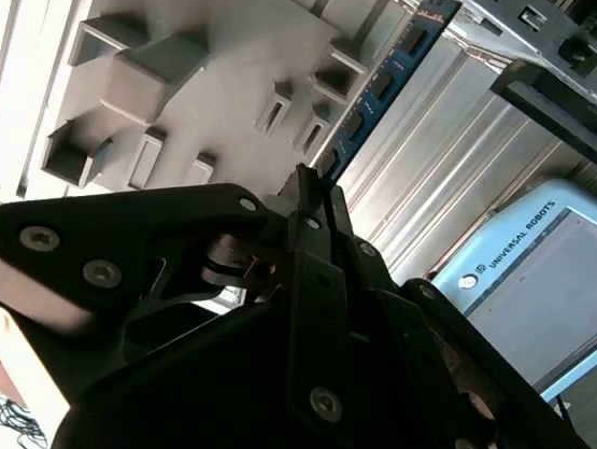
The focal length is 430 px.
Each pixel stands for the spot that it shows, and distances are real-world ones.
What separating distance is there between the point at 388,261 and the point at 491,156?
0.138 metres

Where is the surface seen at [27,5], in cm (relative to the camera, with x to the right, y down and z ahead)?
(-20.4, -16.4, 31.1)

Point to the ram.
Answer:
(382,80)

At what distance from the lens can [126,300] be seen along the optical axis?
0.072m

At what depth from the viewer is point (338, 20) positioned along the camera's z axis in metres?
0.324

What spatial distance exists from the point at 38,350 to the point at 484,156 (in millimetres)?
389

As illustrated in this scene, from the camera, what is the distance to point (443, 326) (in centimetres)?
11.4

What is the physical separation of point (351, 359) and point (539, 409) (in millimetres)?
50

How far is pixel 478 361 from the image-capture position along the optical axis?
0.105m

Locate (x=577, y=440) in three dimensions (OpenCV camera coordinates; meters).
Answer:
(0.060, 0.046, 0.092)

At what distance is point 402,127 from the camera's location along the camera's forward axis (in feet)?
1.212

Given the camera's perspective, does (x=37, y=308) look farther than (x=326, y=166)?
No

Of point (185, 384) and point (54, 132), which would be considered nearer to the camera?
point (185, 384)

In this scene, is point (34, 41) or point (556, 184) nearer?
point (34, 41)

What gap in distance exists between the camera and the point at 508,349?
472mm

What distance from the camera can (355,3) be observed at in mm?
319

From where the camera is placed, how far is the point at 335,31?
32.3 cm

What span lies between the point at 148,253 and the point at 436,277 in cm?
37.2
